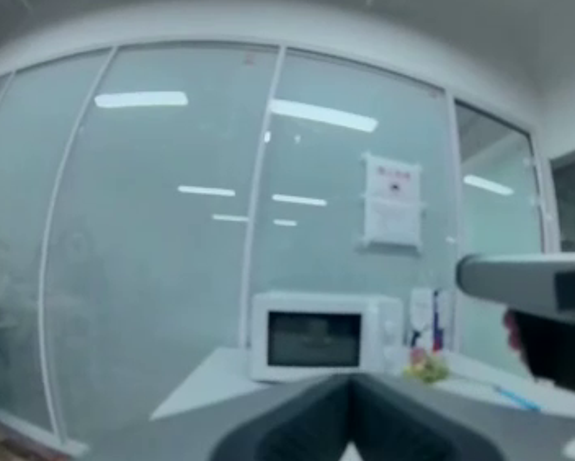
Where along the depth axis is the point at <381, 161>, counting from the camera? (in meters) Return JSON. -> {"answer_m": 1.175}
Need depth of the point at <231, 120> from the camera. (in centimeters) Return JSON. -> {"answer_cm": 119.9}
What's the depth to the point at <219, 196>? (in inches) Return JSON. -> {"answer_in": 44.0}
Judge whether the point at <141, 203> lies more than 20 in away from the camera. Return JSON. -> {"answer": true}
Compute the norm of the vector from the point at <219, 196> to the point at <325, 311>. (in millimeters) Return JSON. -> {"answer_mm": 728}
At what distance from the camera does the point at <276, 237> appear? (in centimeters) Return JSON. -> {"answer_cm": 108.8}
